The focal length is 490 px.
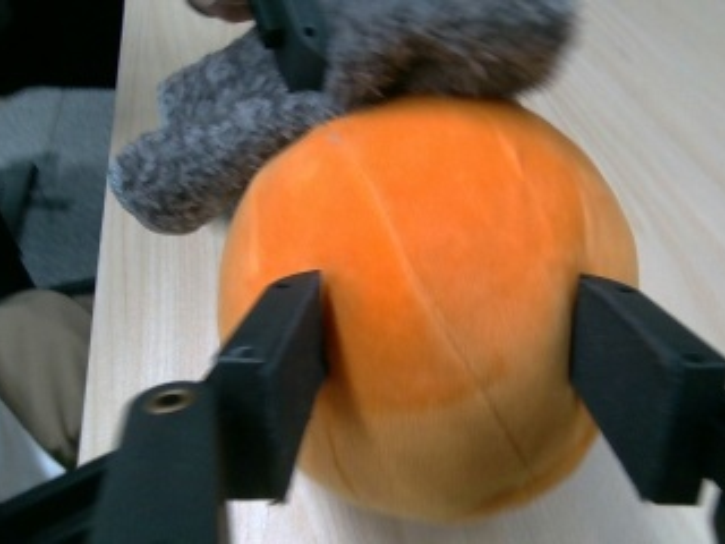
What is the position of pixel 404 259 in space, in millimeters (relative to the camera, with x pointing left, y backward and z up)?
(-8, -91, 2)

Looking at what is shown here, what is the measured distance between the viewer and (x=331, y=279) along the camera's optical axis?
0.096 metres

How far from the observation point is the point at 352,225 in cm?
9.5

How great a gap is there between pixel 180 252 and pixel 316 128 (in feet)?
0.449

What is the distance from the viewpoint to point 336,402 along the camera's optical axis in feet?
0.313

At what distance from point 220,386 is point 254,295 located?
0.038 m

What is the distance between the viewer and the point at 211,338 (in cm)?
21.4

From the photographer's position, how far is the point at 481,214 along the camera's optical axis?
0.093 metres

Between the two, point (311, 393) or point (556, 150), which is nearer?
point (311, 393)

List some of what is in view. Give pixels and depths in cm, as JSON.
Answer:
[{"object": "cloth", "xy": [200, 146], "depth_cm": 15.3}, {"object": "ball", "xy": [440, 239], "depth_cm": 9.1}]

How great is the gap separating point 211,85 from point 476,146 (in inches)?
4.01

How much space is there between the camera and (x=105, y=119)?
1.474 metres

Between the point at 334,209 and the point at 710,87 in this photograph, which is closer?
the point at 334,209

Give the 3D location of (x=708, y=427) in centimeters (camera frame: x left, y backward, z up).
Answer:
(-4.8, -6.5, -2.2)

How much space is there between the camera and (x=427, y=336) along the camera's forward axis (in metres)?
0.089

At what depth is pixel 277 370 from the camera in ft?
0.225
